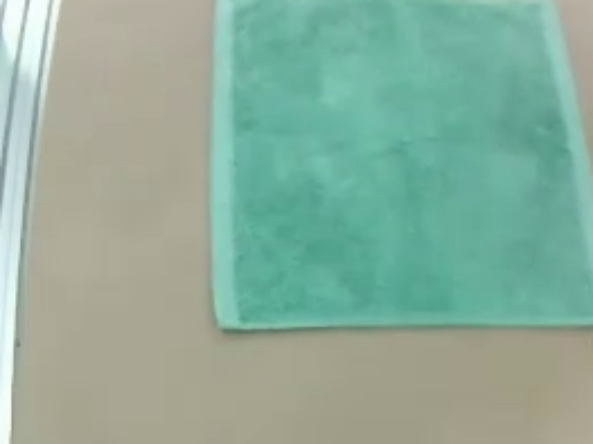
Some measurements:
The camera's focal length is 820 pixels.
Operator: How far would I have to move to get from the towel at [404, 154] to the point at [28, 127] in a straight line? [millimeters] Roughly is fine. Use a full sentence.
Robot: The point at [28, 127] lies at a distance from the towel at [404, 154] of about 422 mm.
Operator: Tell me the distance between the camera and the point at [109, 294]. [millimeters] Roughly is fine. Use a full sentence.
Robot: The camera sees the point at [109, 294] at a depth of 641 mm.
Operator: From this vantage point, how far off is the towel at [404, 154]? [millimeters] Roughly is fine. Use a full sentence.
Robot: Seen from the camera, the towel at [404, 154] lies at a depth of 710 mm.
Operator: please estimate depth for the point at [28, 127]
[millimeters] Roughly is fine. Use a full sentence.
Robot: The estimated depth of the point at [28, 127] from the camera is 870 mm.
